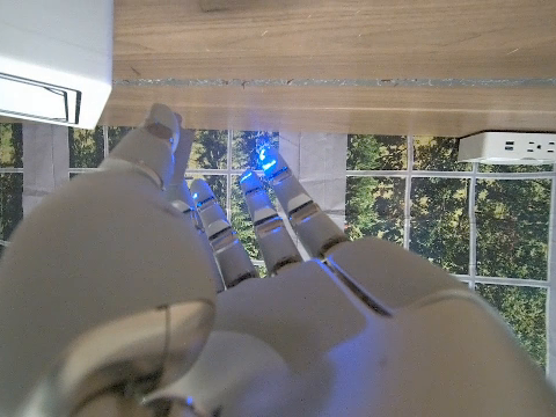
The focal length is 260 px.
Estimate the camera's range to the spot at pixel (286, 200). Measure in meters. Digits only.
0.143
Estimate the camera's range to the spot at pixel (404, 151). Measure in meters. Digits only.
0.601
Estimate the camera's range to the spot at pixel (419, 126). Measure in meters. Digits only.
0.525
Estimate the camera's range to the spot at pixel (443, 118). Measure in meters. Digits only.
0.477
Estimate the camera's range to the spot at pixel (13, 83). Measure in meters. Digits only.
0.137
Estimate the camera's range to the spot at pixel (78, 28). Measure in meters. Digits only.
0.130
